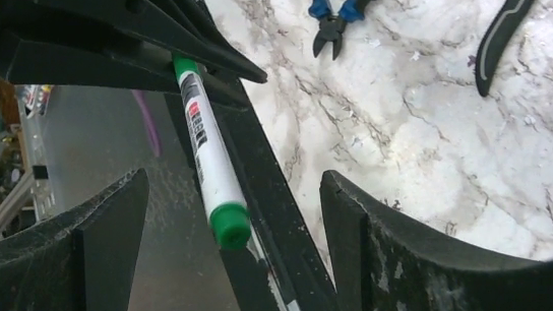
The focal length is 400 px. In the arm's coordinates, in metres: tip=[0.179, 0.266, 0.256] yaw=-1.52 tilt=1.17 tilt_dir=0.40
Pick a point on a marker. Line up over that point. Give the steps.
Marker: pixel (227, 211)
Going straight down, the gripper lands at: (428, 184)
Gap right in the picture ≈ 0.031 m (as if seen from straight overhead; perspective puts the point's pixel left of the landing spot)
Gap up in the picture ≈ -0.011 m
Picture right, in the arm's axes = (cos(yaw), sin(yaw)) = (cos(-1.52), sin(-1.52)) = (0.051, -0.999)
Picture up, in the arm's axes = (-sin(yaw), cos(yaw)) = (0.999, 0.051)
Move = gap right × picture right + gap up × picture up = 0.031 × (0.051, -0.999) + (-0.011) × (0.999, 0.051) = (-0.009, -0.032) m
Goal = tip + move = (0.179, 0.266) + (-0.009, -0.032) = (0.170, 0.234) m
Length of the move = √((-0.009)² + (-0.032)²) = 0.033 m
Lined up to begin with (within 0.02 m)? 0.033 ≥ 0.02, so no
